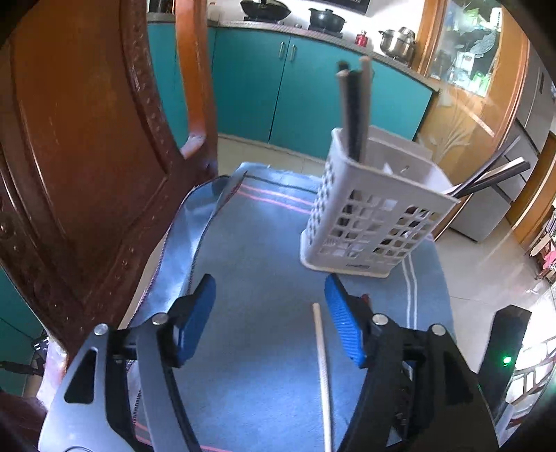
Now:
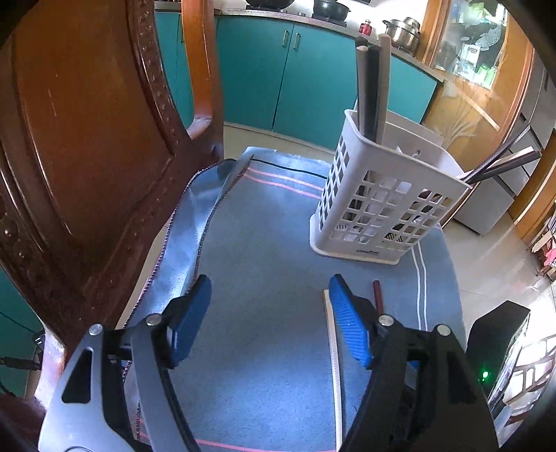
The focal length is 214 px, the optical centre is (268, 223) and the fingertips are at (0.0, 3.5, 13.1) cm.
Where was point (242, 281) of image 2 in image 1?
[236, 293]
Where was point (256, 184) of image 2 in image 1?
[249, 200]
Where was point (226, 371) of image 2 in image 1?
[220, 377]
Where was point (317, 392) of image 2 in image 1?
[306, 399]
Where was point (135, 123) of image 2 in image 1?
[131, 145]
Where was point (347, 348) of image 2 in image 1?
[341, 348]
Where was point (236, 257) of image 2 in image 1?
[230, 270]
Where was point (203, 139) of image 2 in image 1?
[197, 157]
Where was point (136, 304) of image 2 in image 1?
[133, 314]
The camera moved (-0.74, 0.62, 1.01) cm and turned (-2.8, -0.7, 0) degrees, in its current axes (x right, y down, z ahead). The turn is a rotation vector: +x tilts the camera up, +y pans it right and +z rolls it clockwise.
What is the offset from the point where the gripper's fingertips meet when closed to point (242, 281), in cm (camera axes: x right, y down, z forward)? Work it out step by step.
Match in image 1: (236, 293)
Lens distortion: small
Without the rotation = (236, 293) rotated by (2.8, 0.7, 0) degrees = (239, 281)
Shift in x = 239 - 242 = -3 px, too small to triangulate
Estimated depth ≈ 21.0 cm
Right of the camera = (x - centre x) · depth / focal length = (242 - 268) · 21.0 / 214 = -2.6 cm
Down from the camera = (y - centre y) · depth / focal length = (281 - 223) · 21.0 / 214 = 5.7 cm
Offset = (right, down, depth) - fingertips = (-2.6, 5.7, 21.0) - (0.0, 3.5, 13.1) = (-2.6, 2.2, 7.9) cm
Between the fingers? no
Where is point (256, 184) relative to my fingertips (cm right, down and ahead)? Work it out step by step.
Match in image 1: (249, 200)
Lens distortion: small
Without the rotation = (249, 200) rotated by (2.8, 0.7, 0) degrees = (252, 189)
Shift in y = 189 - 184 = 5 px, too small to triangulate
Estimated depth ≈ 29.4 cm
Right of the camera ≈ -1.6 cm
Down from the camera ≈ -5.5 cm
Offset = (right, down, depth) - fingertips = (-1.6, -5.5, 29.4) - (0.0, 3.5, 13.1) = (-1.6, -9.0, 16.3) cm
Between the fingers? no
